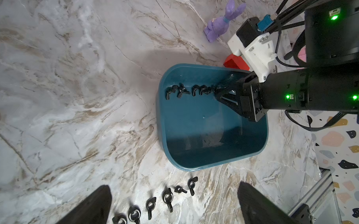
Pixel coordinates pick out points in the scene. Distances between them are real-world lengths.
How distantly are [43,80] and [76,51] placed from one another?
62 mm

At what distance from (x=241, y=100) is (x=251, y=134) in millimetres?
125

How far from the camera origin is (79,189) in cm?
19.2

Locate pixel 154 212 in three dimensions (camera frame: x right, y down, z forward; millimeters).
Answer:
(-46, 170, 234)

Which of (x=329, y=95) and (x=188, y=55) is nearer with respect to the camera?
(x=329, y=95)

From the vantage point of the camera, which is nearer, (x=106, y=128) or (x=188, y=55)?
(x=106, y=128)

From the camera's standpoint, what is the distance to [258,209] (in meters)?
0.072

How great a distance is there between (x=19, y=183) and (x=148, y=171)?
0.174m

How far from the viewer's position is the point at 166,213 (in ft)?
0.799

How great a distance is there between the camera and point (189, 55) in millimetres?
306

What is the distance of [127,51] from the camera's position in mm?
247

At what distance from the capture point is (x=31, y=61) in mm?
186

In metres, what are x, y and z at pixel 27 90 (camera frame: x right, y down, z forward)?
(-0.215, -0.029, 0.180)

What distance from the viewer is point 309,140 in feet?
1.599

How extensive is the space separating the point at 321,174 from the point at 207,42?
612mm

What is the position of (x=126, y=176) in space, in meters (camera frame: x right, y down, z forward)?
(-0.092, 0.104, 0.221)

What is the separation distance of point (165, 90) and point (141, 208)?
20.5 cm

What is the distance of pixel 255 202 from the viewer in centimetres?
7.4

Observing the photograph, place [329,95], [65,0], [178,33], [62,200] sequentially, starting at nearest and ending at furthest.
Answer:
1. [329,95]
2. [62,200]
3. [65,0]
4. [178,33]

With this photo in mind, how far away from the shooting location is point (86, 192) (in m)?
0.195

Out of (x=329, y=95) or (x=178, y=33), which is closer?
(x=329, y=95)

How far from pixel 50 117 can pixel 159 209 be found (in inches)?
8.96

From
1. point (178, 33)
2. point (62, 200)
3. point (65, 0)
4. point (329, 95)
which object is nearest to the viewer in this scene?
point (329, 95)
